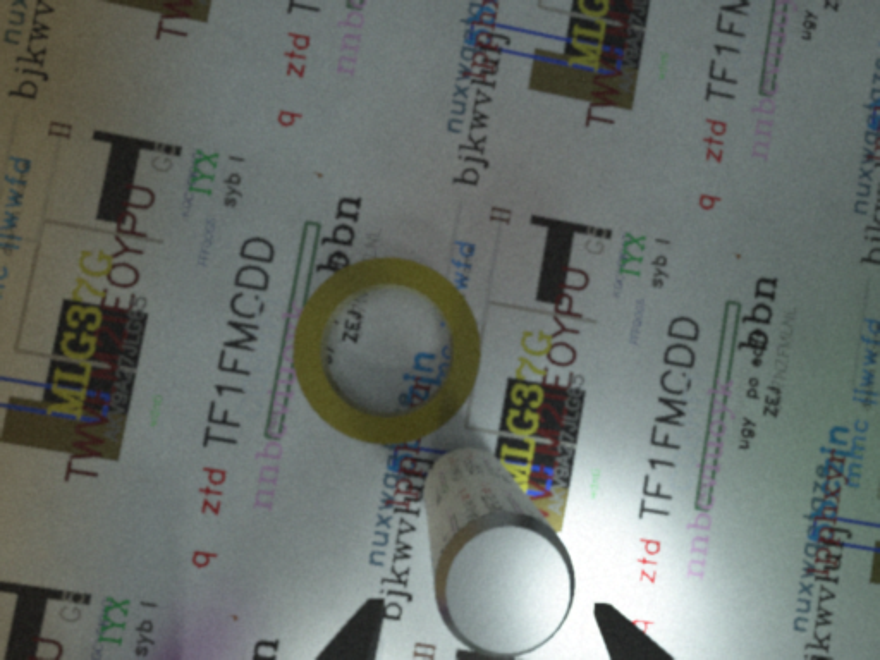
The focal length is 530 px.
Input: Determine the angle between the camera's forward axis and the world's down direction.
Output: 4 degrees
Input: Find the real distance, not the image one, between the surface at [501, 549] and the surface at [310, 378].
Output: 152 mm
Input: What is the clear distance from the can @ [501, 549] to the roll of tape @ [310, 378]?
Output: 18 mm
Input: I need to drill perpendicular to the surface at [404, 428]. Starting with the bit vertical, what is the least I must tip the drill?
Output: 0 degrees
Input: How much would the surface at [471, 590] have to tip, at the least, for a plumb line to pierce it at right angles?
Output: 0 degrees
